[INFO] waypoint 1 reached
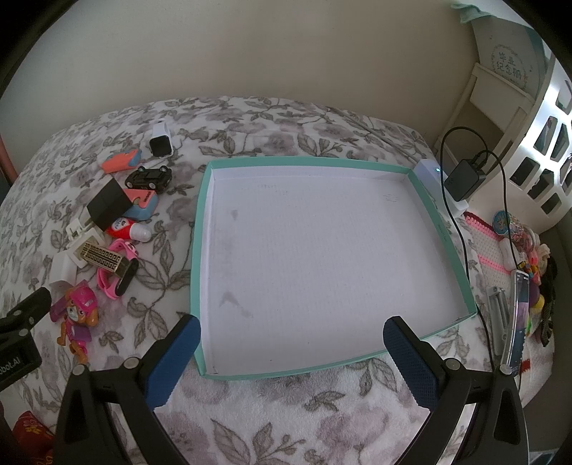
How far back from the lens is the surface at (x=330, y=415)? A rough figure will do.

149 millimetres

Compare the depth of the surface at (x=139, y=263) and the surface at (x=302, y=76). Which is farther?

the surface at (x=302, y=76)

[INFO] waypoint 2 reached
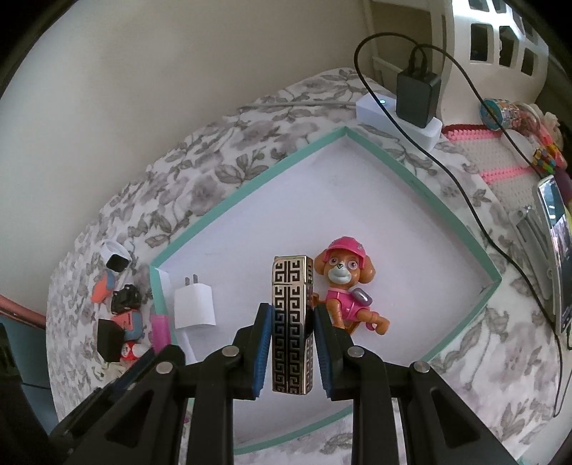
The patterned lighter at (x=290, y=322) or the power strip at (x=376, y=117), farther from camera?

the power strip

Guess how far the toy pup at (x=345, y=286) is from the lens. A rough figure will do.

158 millimetres

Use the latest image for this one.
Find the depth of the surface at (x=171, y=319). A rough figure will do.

214 millimetres

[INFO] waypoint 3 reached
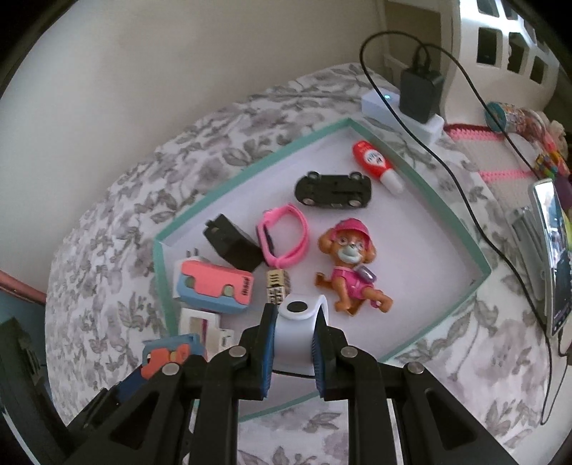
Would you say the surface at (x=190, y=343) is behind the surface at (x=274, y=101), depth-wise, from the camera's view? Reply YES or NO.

NO

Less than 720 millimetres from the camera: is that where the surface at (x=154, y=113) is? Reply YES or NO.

YES

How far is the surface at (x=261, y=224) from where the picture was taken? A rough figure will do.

209 millimetres

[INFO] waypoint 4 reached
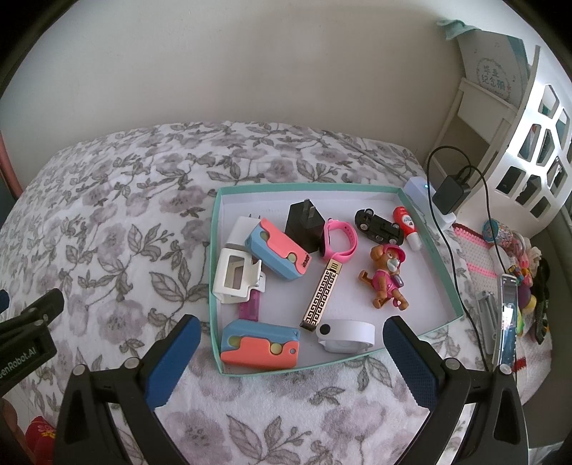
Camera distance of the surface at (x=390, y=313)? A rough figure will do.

232 millimetres

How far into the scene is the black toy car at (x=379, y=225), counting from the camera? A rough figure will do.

275 millimetres

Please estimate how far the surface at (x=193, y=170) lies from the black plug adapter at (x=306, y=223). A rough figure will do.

238 millimetres

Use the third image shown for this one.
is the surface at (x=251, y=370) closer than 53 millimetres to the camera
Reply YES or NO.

NO

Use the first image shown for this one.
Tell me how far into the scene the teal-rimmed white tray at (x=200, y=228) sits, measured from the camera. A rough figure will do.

192 millimetres

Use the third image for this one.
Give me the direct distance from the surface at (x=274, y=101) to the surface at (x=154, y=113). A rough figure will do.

287 millimetres

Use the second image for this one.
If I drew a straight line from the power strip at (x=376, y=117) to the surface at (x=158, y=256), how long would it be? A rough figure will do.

319 millimetres

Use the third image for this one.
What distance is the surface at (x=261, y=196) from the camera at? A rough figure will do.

246 millimetres

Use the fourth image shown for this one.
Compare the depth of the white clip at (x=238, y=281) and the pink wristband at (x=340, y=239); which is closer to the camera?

the white clip

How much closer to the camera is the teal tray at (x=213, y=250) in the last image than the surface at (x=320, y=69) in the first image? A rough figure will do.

138 millimetres

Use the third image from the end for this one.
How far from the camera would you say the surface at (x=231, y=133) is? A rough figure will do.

323 millimetres

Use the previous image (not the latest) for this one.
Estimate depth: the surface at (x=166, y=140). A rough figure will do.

392 millimetres

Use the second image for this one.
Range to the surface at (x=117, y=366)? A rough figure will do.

208 millimetres

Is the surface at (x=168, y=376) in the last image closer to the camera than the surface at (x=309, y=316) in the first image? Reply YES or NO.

YES

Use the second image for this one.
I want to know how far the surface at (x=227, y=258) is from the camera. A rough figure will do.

229 millimetres

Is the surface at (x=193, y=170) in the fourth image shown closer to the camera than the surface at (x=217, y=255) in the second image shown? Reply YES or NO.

NO

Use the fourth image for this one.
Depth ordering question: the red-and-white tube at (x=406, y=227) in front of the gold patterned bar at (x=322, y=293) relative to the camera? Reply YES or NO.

NO

